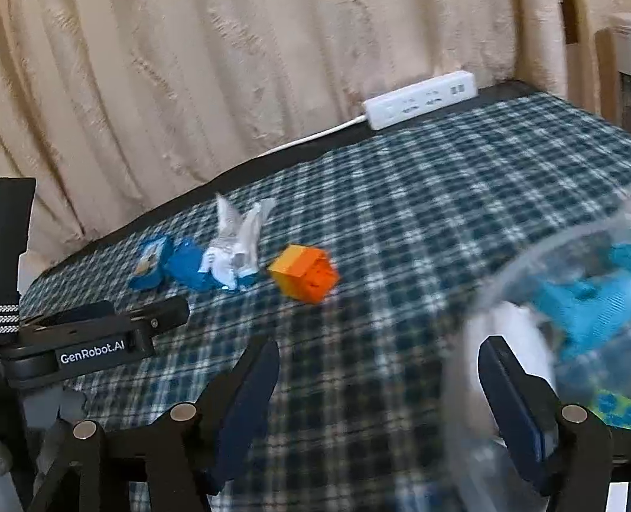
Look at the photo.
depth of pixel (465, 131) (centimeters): 42.1
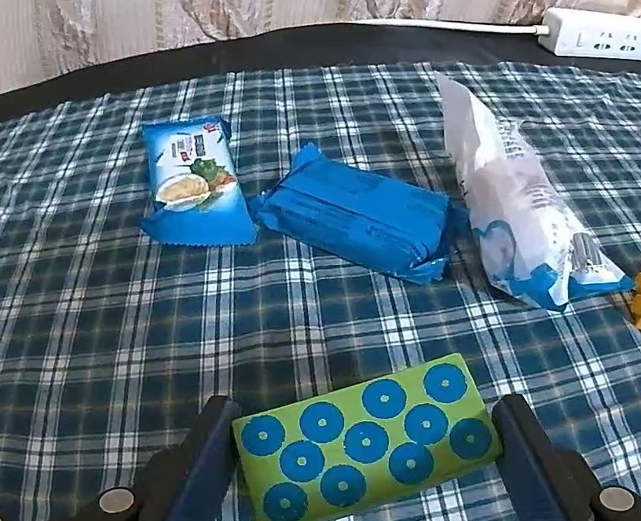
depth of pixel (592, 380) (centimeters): 17.4
